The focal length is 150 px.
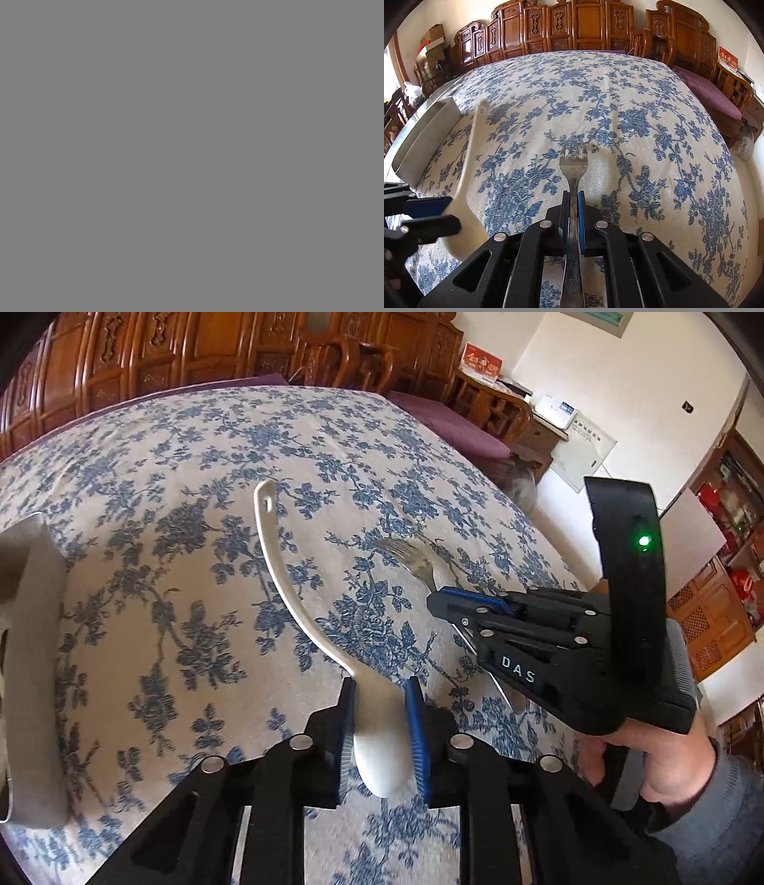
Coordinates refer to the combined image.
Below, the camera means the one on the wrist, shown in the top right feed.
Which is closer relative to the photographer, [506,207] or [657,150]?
[506,207]

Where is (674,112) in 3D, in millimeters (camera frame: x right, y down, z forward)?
(178, -84, 203)

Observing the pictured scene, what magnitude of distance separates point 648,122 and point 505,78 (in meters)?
0.396

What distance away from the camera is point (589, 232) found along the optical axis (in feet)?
0.244

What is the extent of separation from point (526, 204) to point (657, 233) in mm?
125

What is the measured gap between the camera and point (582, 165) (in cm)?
13.1

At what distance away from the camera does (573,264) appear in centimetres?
6.0

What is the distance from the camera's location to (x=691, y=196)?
11.7cm

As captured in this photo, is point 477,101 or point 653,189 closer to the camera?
point 653,189

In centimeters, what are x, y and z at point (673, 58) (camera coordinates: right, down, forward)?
(44.9, -45.5, 41.3)

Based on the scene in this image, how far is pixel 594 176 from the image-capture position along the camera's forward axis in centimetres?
14.3

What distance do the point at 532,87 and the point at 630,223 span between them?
0.985ft

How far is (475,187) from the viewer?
14.2cm

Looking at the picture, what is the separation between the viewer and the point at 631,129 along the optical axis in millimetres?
179

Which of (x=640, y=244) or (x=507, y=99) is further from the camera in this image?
(x=507, y=99)

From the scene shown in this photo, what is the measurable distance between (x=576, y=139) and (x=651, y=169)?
0.093 metres

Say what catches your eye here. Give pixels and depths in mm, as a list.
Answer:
- metal fork (573,161): 133 mm

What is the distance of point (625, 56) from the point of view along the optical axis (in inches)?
16.28
